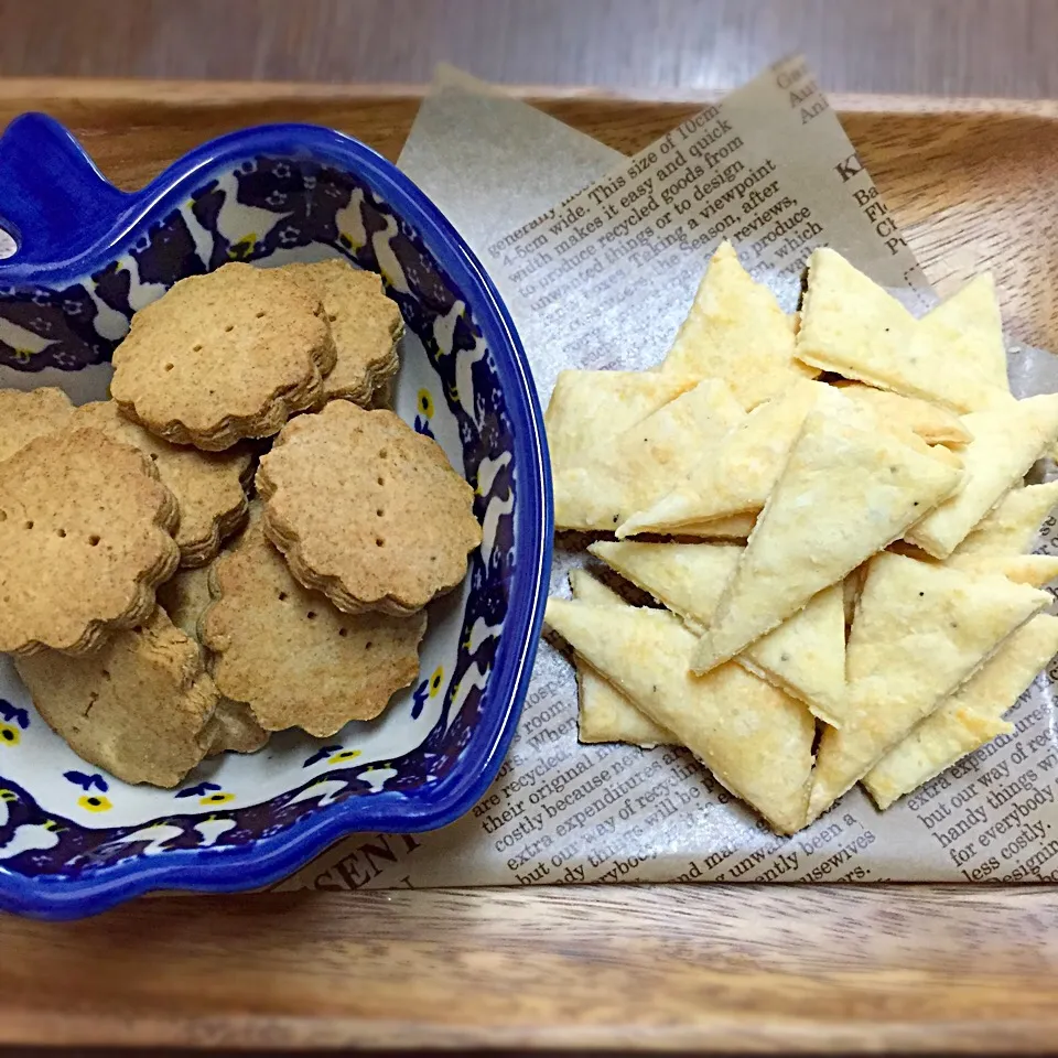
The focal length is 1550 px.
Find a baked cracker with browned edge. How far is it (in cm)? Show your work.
Position in the image: (299, 646)
Endpoints: (209, 586), (391, 695)
Size in pixels = √((391 - 209)² + (695 - 586)²) = 212 px
Actual size ≈ 3.9 cm
Distance from the camera = focal length · actual size / size in pixels = 1550 · 3.9 / 212 = 28.5 cm
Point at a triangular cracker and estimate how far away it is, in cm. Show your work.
Position in the image: (822, 521)
Endpoints: (694, 669), (897, 440)
Size in pixels = √((897 - 694)² + (669 - 440)²) = 306 px
Actual size ≈ 5.7 cm
Distance from the camera = focal length · actual size / size in pixels = 1550 · 5.7 / 306 = 28.9 cm
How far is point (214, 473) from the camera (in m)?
0.286
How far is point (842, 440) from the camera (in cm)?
28.9
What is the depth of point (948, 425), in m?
0.301
